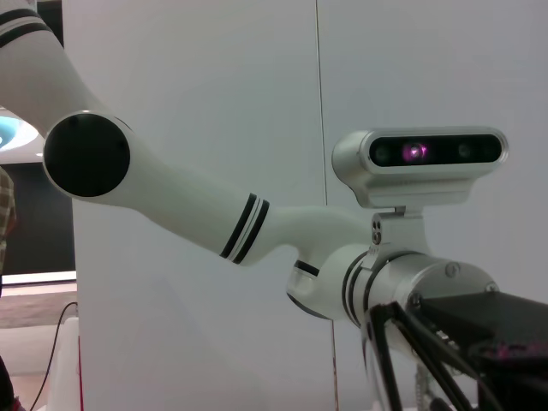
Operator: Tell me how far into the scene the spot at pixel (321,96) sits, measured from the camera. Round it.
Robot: 71cm.
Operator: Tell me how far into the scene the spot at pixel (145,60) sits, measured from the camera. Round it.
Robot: 71cm.
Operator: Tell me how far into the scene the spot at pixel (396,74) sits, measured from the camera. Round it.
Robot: 71cm.
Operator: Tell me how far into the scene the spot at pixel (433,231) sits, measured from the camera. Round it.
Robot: 72cm.
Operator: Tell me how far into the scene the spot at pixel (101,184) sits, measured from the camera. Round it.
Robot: 35cm.
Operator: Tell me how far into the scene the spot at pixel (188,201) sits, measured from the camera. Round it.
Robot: 38cm.
